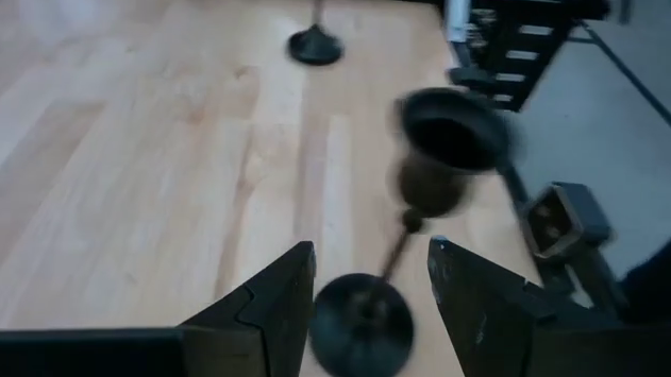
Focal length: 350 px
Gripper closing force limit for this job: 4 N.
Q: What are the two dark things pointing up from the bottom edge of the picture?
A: They are the fingers of the gripper.
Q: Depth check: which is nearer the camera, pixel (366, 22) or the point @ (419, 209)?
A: the point @ (419, 209)
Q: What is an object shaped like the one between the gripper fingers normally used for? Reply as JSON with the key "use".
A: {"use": "holding a drink or other contents in its cup"}
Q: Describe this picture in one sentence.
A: A gripper's two dark fingers reach toward a dark goblet-like object with a round base on a light wooden surface, with another round base farther back and black equipment on the right.
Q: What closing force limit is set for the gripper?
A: 4 N
